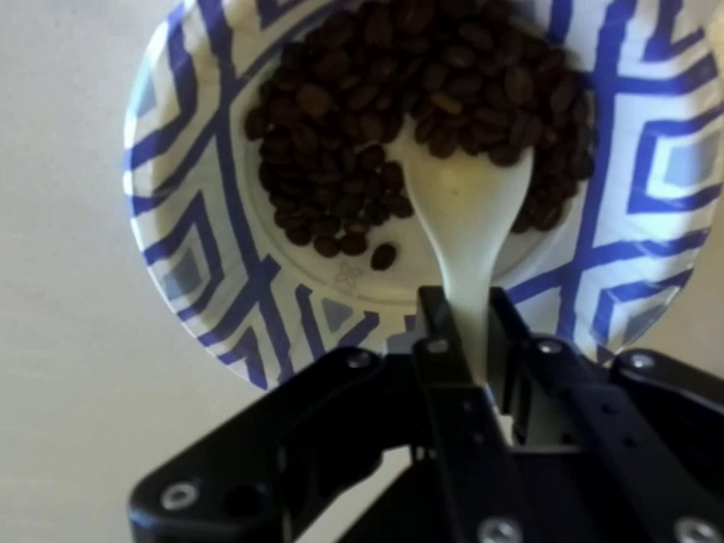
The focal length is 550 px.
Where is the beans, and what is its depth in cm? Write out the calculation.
Pixel: (339, 127)
Opposite edges: (260, 141), (588, 97)
Span in the image = √((588 − 260)² + (141 − 97)²) = 331 px
Actual span ≈ 9.6 cm
Distance from the camera = focal length × actual span / span in the image = 550 × 9.6 / 331 = 16.0 cm
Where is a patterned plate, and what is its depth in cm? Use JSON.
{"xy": [182, 181], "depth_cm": 14.6}
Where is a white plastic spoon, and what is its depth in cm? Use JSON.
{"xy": [473, 199], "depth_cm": 16.3}
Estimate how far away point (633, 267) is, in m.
0.162
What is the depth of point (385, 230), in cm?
18.5
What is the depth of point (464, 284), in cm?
15.7
